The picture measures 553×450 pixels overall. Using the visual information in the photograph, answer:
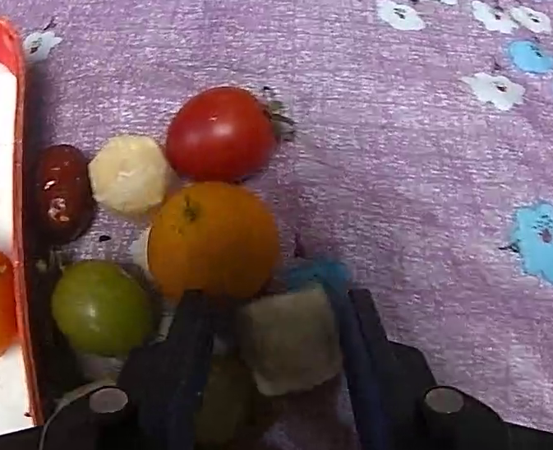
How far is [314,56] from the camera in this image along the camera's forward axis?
0.607ft

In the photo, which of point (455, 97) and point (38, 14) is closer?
point (455, 97)

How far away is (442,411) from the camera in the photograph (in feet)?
0.247

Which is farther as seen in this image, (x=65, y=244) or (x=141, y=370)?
(x=65, y=244)

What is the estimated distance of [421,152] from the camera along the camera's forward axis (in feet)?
0.555

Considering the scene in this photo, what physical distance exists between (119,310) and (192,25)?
0.122 metres

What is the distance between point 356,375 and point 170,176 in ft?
0.282

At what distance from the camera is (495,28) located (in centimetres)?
19.4

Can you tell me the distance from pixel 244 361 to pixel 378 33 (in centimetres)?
13.9

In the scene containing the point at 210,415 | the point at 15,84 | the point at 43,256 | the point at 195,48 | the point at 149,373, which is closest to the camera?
the point at 149,373

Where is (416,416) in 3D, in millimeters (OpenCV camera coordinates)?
(23, 32, 78)

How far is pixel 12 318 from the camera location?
0.121 m

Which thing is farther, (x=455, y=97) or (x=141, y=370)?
(x=455, y=97)

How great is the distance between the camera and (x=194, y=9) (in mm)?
197

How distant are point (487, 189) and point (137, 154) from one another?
0.116 meters

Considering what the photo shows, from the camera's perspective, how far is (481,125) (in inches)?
6.84

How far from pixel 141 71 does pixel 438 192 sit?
0.117 meters

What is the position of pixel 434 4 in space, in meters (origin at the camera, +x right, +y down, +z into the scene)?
(0.070, -0.095, 0.200)

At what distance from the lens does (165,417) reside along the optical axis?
0.253 feet

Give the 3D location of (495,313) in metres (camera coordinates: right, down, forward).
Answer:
(0.067, 0.029, 0.145)

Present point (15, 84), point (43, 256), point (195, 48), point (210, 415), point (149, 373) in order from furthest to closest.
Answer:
point (195, 48), point (15, 84), point (43, 256), point (210, 415), point (149, 373)

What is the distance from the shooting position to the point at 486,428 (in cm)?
7.0
